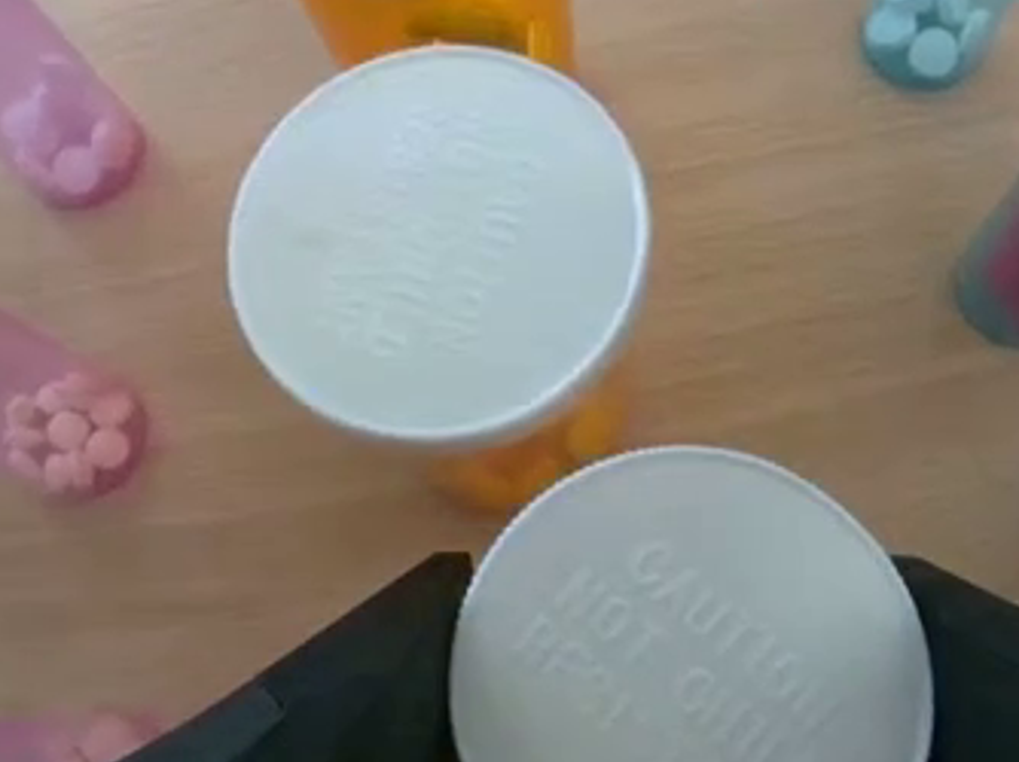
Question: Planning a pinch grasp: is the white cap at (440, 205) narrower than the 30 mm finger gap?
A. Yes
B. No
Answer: B.

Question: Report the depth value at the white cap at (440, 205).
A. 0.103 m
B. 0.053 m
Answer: A.

